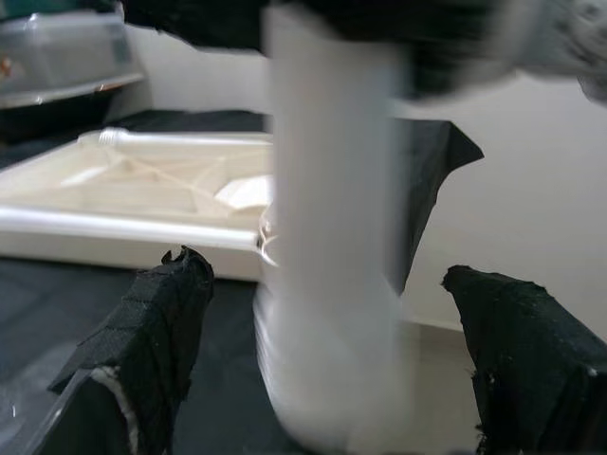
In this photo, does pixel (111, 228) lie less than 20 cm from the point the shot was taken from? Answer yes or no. no
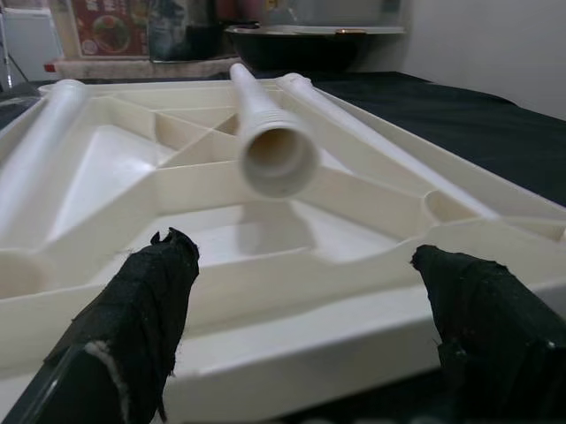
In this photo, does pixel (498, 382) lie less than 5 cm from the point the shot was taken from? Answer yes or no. no
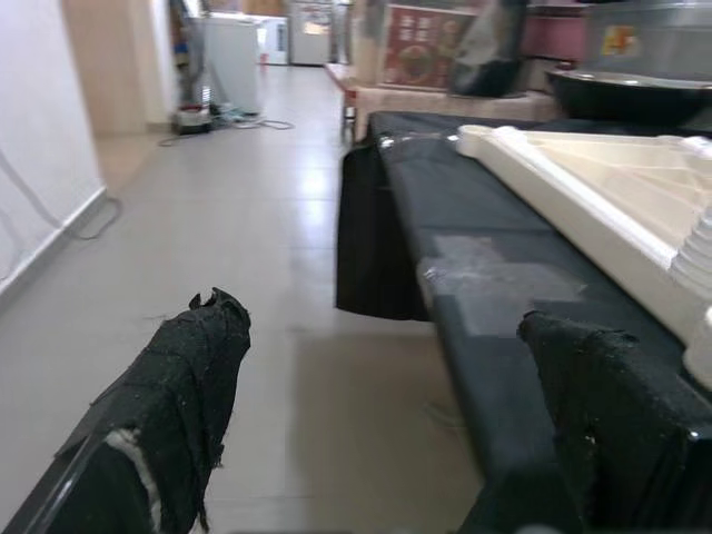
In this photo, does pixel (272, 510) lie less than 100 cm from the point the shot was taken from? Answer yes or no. yes
